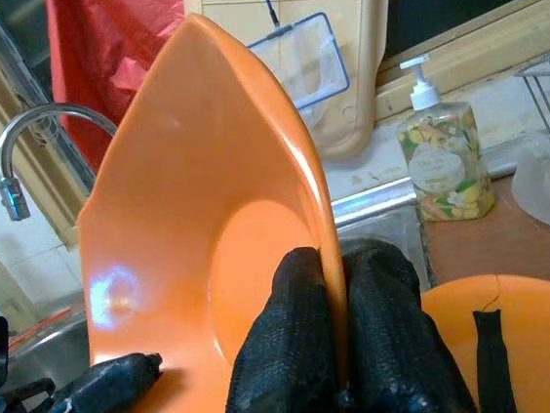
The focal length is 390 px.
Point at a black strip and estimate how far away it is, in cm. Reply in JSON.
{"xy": [494, 367], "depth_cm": 23.7}
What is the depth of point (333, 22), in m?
0.51
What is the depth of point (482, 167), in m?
0.42
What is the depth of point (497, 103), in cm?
49.8
